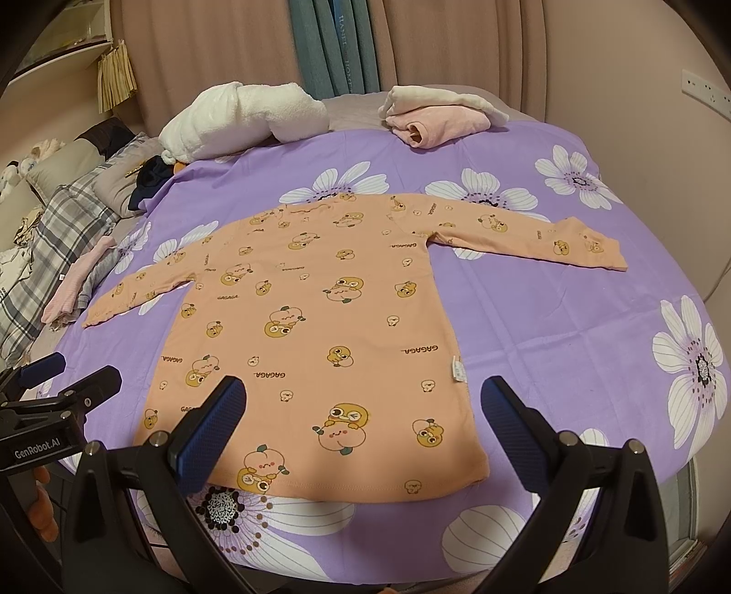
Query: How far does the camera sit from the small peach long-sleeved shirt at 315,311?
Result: 12.4 inches
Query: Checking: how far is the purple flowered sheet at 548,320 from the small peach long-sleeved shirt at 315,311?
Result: 10.4 inches
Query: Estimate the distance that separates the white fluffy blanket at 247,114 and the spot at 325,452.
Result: 27.0 inches
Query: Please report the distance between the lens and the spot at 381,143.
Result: 22.7 inches
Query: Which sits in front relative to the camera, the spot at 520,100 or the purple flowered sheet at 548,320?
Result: The purple flowered sheet at 548,320
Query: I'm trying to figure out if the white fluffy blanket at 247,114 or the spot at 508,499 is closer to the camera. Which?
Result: The spot at 508,499
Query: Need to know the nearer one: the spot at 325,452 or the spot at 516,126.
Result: The spot at 325,452
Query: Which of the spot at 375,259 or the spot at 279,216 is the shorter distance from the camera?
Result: The spot at 375,259
